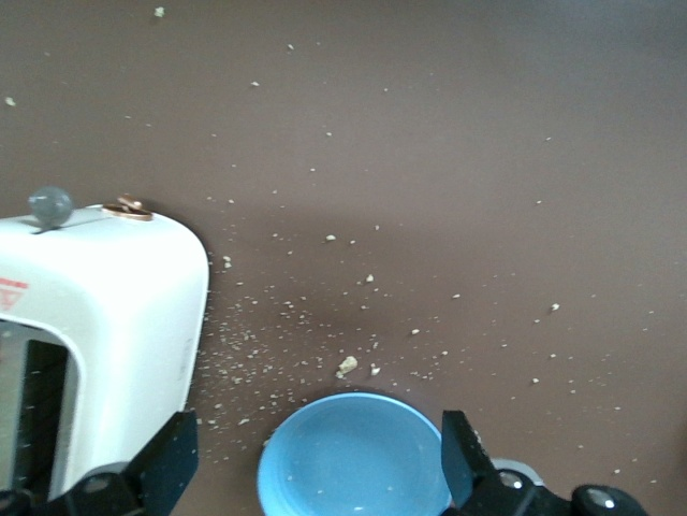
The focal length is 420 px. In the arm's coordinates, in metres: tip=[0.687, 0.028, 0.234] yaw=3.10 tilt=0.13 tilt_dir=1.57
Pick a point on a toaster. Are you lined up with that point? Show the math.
Toaster: pixel (103, 290)
Going straight down, the gripper lands at: (334, 273)
Offset right in the picture ≈ -0.130 m
Offset up in the picture ≈ 0.031 m (measured parallel to the ground, though from here the point appears below the landing spot)
Picture right, in the arm's axes = (cos(yaw), sin(yaw)) = (cos(3.10), sin(3.10)) = (-0.999, 0.042)
Picture up, in the arm's axes = (-sin(yaw), cos(yaw)) = (-0.042, -0.999)
Move = offset right × picture right + offset up × picture up = -0.130 × (-0.999, 0.042) + 0.031 × (-0.042, -0.999) = (0.129, -0.036) m
Goal = tip + move = (0.687, 0.028) + (0.129, -0.036) = (0.816, -0.008) m
Length of the move = √(0.129² + (-0.036)²) = 0.134 m
Lined up (within 0.02 m)? 0.134 ≥ 0.02, so no
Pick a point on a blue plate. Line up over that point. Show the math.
Blue plate: pixel (359, 454)
Going straight down, the gripper lands at: (334, 273)
Offset right in the picture ≈ 0.021 m
Offset up in the picture ≈ -0.190 m
Picture right, in the arm's axes = (cos(yaw), sin(yaw)) = (cos(3.10), sin(3.10)) = (-0.999, 0.042)
Picture up, in the arm's axes = (-sin(yaw), cos(yaw)) = (-0.042, -0.999)
Move = offset right × picture right + offset up × picture up = 0.021 × (-0.999, 0.042) + (-0.190) × (-0.042, -0.999) = (-0.013, 0.191) m
Goal = tip + move = (0.687, 0.028) + (-0.013, 0.191) = (0.674, 0.219) m
Length of the move = √((-0.013)² + 0.191²) = 0.191 m
Lined up before moving (within 0.02 m)? 0.191 ≥ 0.02, so no
